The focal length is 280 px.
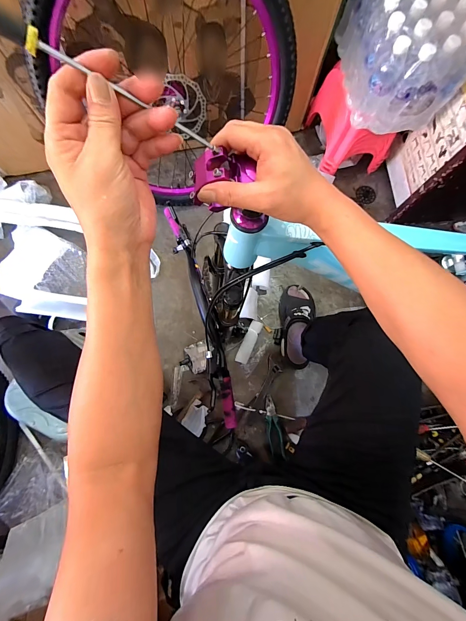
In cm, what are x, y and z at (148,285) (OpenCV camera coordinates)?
(-8.7, -2.5, 29.1)

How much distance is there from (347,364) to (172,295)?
0.651m

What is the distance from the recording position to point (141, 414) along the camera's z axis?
29.5 cm

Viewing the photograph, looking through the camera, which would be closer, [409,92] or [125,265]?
[125,265]

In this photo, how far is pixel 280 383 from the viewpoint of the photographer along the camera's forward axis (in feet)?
3.045

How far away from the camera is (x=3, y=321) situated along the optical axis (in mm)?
648

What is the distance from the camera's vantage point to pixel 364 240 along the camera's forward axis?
0.270 m

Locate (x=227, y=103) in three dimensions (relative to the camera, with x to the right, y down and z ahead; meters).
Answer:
(-0.019, -0.680, 0.933)

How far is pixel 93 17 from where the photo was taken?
25.49 inches

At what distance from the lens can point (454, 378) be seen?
24.1 cm

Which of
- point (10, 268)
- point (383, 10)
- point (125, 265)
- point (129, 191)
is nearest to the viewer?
point (129, 191)

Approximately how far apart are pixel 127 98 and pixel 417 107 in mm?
888

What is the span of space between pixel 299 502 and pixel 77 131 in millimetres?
503

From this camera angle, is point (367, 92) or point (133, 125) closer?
point (133, 125)

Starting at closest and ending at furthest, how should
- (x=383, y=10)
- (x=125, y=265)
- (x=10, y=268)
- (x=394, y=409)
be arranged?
(x=125, y=265), (x=394, y=409), (x=383, y=10), (x=10, y=268)

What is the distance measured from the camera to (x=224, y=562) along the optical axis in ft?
1.169

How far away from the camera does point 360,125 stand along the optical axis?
0.836 m

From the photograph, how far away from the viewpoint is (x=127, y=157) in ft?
0.852

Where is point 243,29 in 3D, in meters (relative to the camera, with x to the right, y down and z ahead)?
(0.027, -0.723, 0.731)

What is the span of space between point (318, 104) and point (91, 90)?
1.050 metres

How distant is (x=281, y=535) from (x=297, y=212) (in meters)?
0.364

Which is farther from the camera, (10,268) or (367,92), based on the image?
(10,268)

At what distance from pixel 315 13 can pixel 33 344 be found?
1082 millimetres
